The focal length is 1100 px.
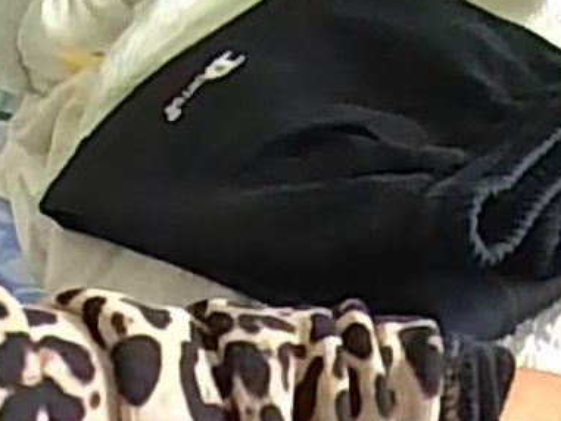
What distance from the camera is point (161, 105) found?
0.66m

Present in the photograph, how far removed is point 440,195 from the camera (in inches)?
18.89

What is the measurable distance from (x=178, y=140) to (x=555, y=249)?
228 mm

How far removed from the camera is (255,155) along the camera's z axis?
1.838 feet

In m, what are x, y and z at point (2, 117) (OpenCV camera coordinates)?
(-0.276, -0.094, 1.122)

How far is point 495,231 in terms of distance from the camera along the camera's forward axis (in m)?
0.47

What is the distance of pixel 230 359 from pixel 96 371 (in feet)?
0.10

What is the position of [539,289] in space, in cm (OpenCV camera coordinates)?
(11.9, 3.6, 49.8)

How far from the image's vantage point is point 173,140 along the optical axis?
2.033 feet

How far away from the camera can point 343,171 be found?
0.52 metres

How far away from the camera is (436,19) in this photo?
0.65m

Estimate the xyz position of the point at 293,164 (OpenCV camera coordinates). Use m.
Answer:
(0.007, -0.023, 0.538)

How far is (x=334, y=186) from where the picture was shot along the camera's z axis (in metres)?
0.51

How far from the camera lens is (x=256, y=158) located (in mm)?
558
